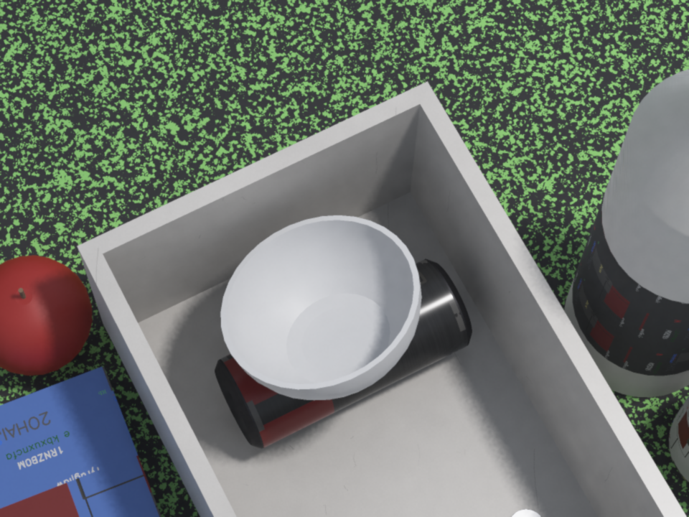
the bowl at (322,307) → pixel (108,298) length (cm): 12.4
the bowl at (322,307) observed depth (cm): 99.6
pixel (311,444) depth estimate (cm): 102.5
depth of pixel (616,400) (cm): 91.4
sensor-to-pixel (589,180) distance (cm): 108.7
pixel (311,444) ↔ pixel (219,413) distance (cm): 5.4
